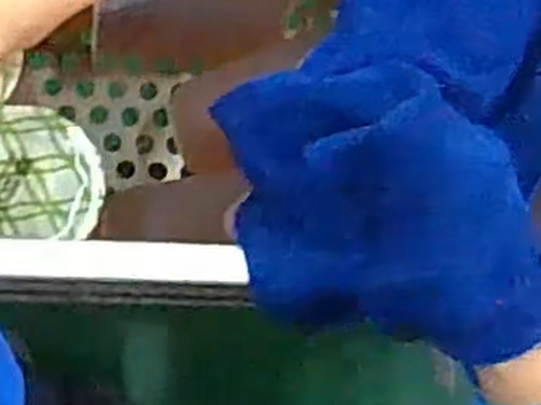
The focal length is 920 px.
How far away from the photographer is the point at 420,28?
0.494m

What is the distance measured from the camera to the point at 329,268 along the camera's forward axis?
44.2cm

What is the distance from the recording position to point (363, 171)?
44.4 centimetres

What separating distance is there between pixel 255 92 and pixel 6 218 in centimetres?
14.4

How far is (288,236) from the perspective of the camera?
452 mm

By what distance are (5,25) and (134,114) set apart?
0.200 meters

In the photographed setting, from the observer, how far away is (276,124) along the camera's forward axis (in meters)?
0.464

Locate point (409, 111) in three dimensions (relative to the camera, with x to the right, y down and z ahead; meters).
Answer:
(0.067, -0.044, 0.441)

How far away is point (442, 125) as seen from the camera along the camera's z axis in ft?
1.415

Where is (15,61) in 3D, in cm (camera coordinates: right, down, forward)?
(-13.6, -7.6, 49.5)

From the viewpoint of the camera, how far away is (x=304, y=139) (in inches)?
18.07

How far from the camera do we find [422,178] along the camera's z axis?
1.404 ft

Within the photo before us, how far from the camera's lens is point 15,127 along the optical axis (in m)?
0.492

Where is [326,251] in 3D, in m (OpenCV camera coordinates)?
(0.027, 0.022, 0.444)
